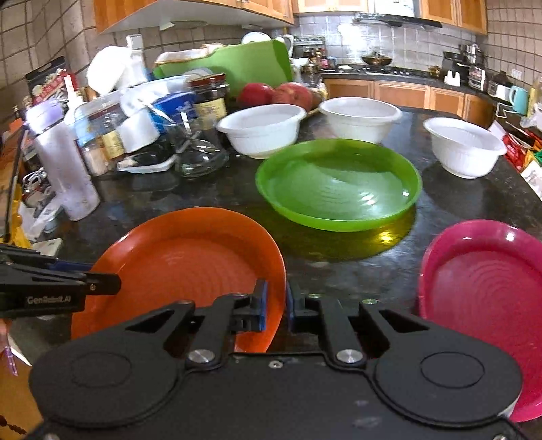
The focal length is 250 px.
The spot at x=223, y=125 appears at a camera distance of 325 millimeters.
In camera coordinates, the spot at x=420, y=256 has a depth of 181 millimeters.
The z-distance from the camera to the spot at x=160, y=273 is 175 millimeters.
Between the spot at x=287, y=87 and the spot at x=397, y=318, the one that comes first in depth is the spot at x=397, y=318.
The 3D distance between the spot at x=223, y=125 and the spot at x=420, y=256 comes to 288 millimeters.
